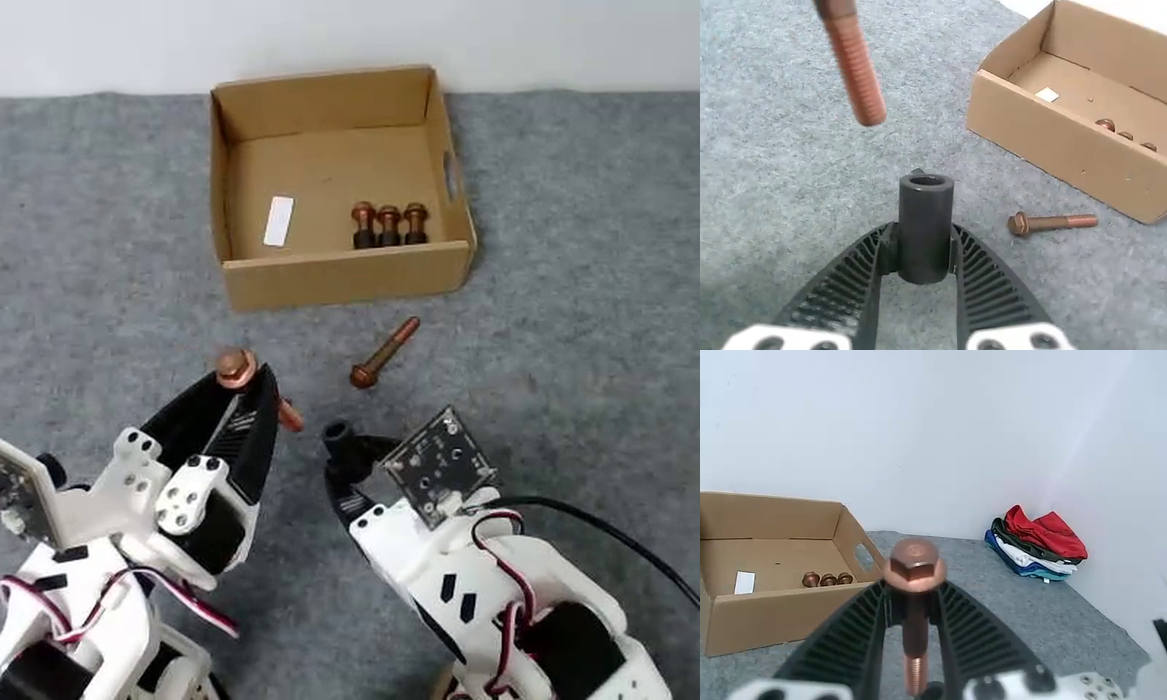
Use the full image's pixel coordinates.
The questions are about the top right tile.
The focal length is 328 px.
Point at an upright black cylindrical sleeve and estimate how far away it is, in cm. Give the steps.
Location: (927, 211)
Edges: (920, 284), (927, 174)
Apparent span = sqrt((927 - 920)^2 + (284 - 174)^2) = 110 px
Physical span: about 4.2 cm
Distance from the camera = focal length * physical span / apparent span = 328 * 4.2 / 110 = 12.5 cm
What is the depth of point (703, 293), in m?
0.22
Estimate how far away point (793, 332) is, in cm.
7.3
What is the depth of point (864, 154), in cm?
30.3
